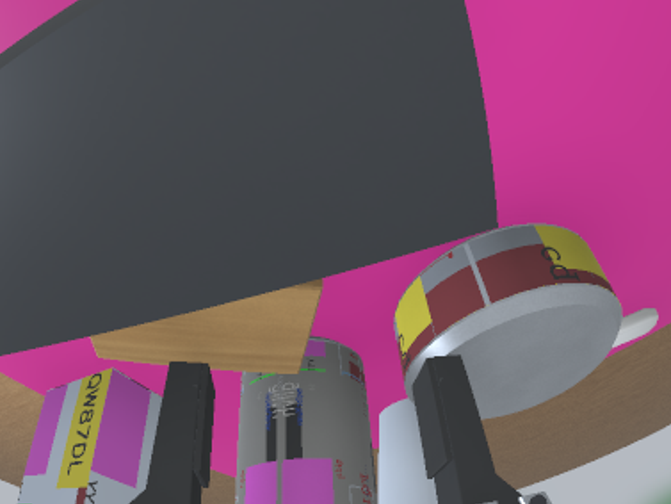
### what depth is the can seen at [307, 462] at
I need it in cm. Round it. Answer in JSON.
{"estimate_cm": 14}

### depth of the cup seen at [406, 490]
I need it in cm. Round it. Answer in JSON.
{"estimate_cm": 20}

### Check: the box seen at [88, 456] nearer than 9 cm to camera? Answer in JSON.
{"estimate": false}

